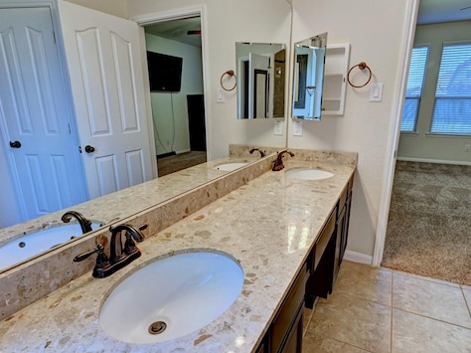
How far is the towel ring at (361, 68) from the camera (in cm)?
211.5
